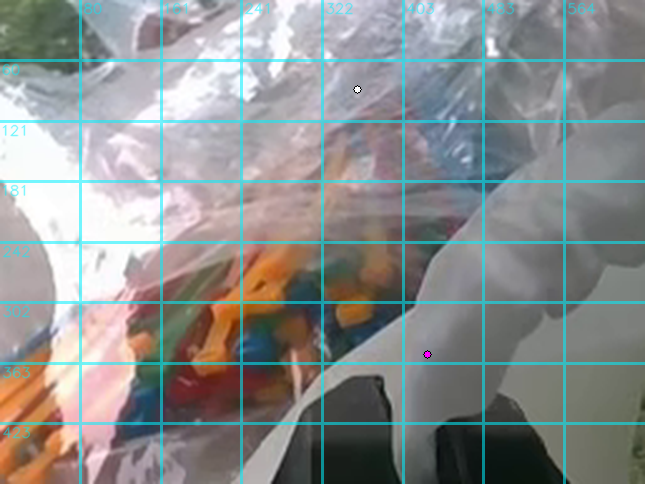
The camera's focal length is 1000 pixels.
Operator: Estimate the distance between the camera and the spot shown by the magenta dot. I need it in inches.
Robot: 3.3 inches
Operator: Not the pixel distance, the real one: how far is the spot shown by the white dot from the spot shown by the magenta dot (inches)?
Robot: 12.2 inches
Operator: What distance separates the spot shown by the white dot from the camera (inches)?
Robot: 15.2 inches
